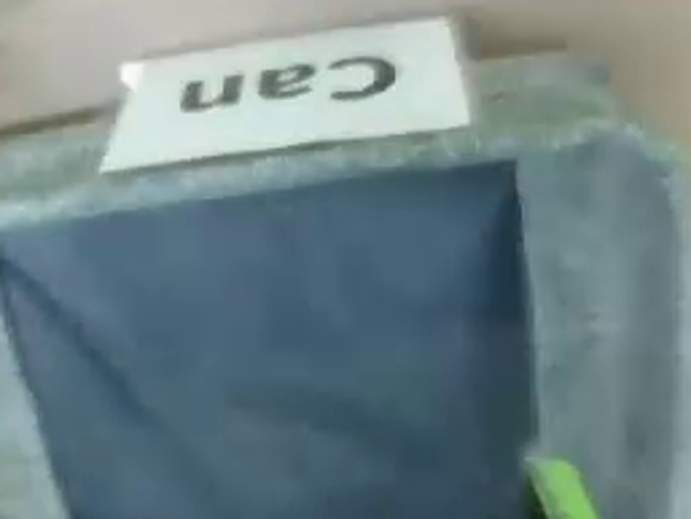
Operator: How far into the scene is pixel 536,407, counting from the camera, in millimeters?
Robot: 375 mm.
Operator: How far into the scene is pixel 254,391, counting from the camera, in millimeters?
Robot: 377 mm.
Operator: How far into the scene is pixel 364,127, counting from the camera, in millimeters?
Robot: 269 mm.
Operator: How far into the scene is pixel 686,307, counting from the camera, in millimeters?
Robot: 276 mm.
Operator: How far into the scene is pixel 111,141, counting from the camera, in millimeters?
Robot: 285 mm.
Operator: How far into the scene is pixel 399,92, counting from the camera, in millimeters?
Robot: 284 mm.
